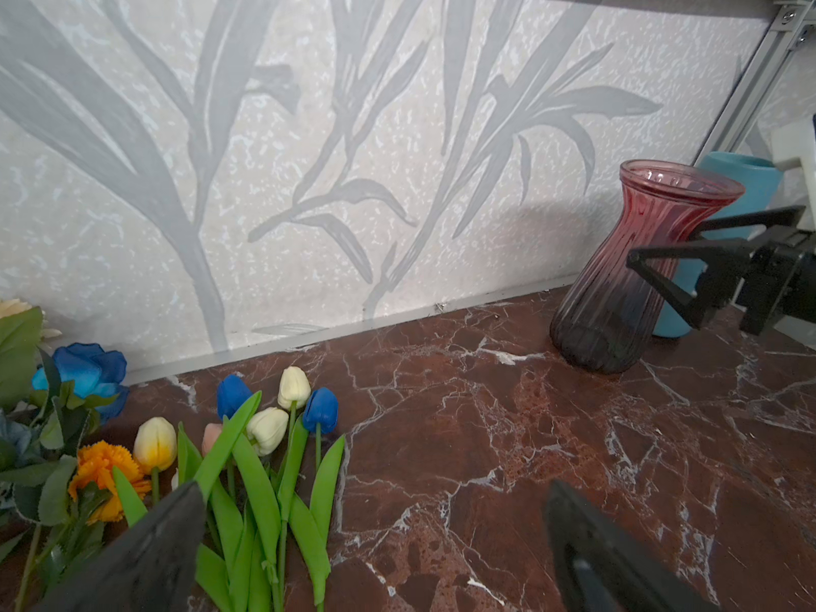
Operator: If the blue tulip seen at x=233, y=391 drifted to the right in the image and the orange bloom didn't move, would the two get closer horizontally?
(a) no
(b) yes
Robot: a
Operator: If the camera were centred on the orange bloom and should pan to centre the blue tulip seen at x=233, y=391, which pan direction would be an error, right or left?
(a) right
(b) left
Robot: b
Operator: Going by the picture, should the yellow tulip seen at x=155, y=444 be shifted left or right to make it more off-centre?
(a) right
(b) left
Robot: b
